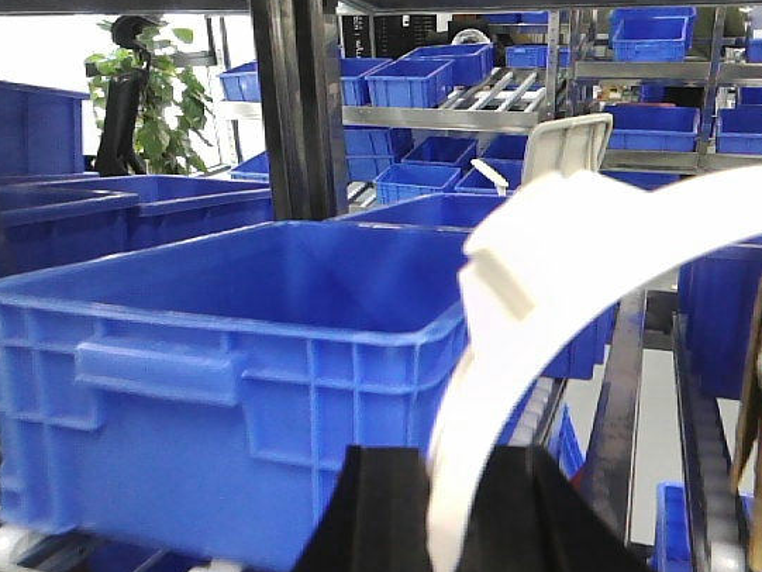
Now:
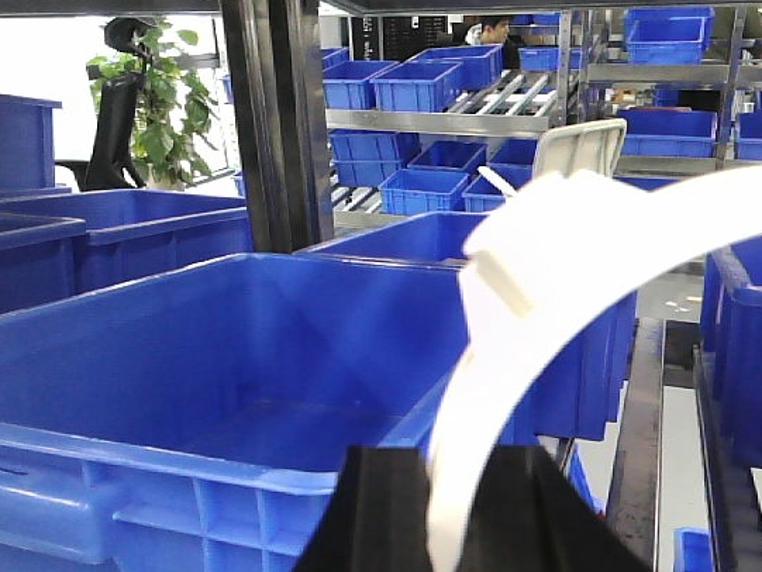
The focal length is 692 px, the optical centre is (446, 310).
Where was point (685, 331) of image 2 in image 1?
[665, 300]
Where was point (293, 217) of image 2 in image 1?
[312, 197]
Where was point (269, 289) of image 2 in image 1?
[303, 252]
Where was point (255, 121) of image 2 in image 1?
[279, 111]
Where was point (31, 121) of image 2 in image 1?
[63, 112]
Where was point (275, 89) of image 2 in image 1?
[297, 80]
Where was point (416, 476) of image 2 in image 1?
on the gripper
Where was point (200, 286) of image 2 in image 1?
[248, 246]
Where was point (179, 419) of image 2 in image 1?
hidden
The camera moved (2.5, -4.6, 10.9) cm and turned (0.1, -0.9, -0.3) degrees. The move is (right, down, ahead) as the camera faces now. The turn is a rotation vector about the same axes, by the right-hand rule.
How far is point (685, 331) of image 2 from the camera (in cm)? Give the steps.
Match in image 1: (665, 300)
Lens distortion: small
Without the rotation = (665, 300) rotated by (-0.1, 0.9, 0.3) degrees = (677, 302)
Shift in y = 302 - 331 = -29 px
Pixels from centre = 302 - 310 = -8 px
Depth = (focal length * move down - pixels from centre * move ahead) / shift = (692 * (-4.6) - (-8) * 10.9) / (-29) = (-3183.2 - (-87.2)) / (-29) = -3096 / (-29) = 106.8 cm
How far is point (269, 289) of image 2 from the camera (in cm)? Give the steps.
Match in image 1: (303, 252)
Lens distortion: small
Without the rotation = (303, 252) rotated by (-0.1, 0.9, 0.3) degrees = (315, 253)
Shift in x = 315 - 269 = 46 px
Pixels from centre = 315 - 446 = -131 px
Depth = (focal length * move right - pixels from centre * move ahead) / shift = (692 * 2.5 - (-131) * 10.9) / 46 = (1730 - (-1427.9)) / 46 = 3157.9 / 46 = 68.7 cm
